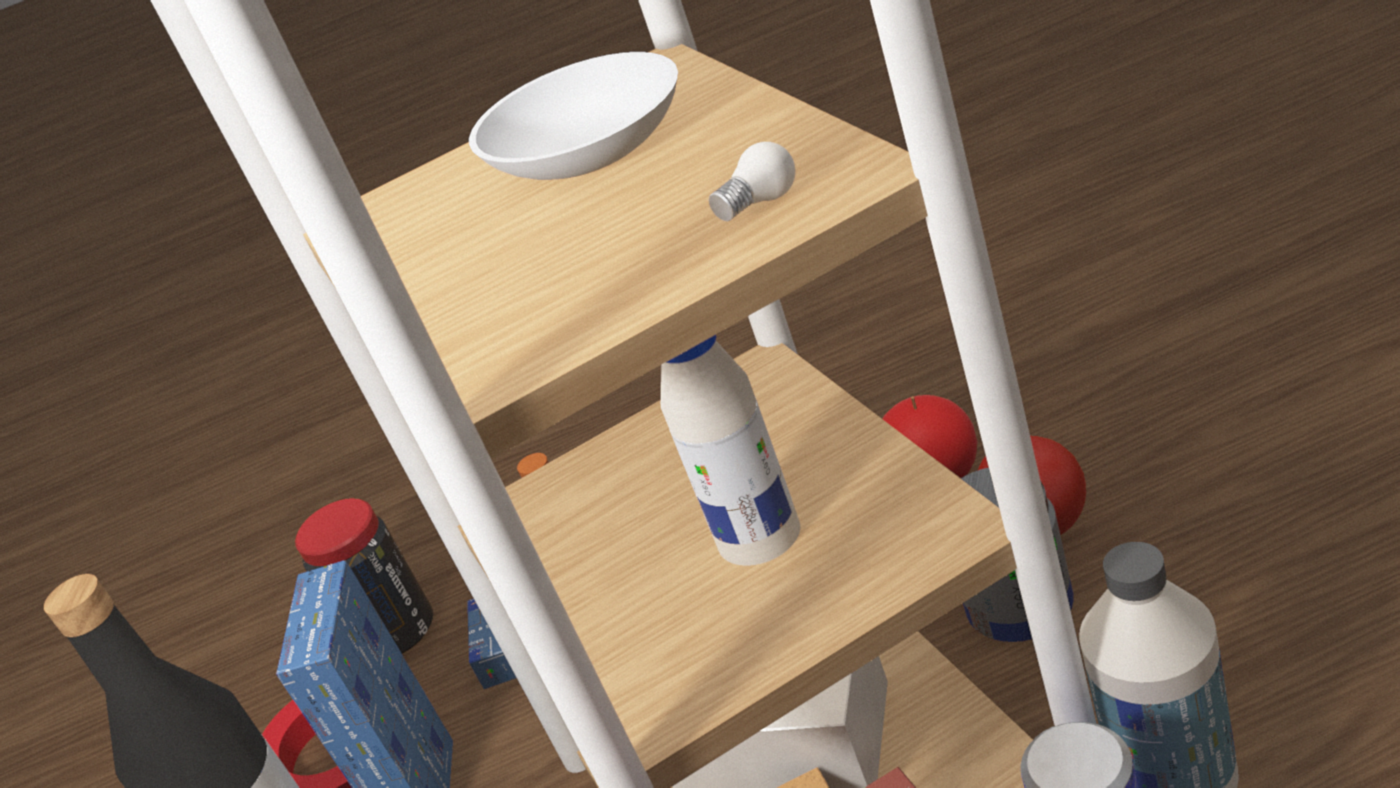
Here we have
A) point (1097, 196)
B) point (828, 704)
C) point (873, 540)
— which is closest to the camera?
point (873, 540)

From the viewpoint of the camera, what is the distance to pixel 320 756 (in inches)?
42.48

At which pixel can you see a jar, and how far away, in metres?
(370,565), 1.095 metres

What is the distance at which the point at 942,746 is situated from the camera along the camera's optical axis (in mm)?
889

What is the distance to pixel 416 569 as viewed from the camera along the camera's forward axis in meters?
1.23

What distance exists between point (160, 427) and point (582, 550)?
36.06 inches

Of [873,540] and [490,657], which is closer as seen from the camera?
[873,540]

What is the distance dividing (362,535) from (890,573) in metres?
0.50

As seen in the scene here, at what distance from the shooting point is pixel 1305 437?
1.03 metres

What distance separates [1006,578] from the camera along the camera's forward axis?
922 mm

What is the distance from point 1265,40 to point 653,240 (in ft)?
3.62

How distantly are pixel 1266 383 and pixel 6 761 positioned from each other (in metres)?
1.03

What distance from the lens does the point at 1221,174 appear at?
1334 millimetres

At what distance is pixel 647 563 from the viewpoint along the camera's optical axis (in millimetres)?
787

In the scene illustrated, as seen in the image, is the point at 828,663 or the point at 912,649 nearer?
the point at 828,663

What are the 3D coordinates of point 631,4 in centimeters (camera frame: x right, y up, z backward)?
(-10.2, 58.0, -219.7)

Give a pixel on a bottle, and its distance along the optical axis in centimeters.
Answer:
[728, 454], 71.9 centimeters

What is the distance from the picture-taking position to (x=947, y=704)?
0.91m

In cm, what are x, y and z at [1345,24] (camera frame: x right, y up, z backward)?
(65.0, 37.2, -148.6)
